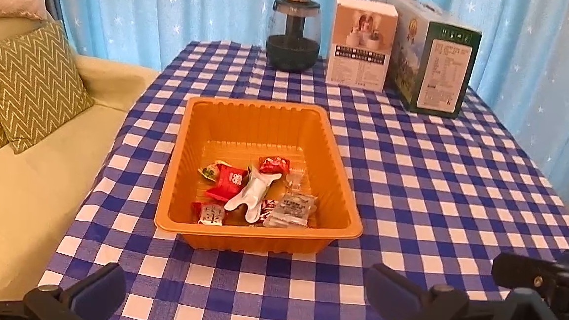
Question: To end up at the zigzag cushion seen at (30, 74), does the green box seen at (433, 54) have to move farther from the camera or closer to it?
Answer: farther

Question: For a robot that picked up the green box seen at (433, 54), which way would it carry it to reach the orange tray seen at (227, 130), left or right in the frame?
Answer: left

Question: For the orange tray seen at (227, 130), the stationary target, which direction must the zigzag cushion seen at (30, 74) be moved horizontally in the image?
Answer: right

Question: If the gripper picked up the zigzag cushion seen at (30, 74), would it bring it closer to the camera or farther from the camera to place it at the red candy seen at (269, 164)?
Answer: closer

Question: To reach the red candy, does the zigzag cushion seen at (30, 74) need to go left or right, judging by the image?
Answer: right

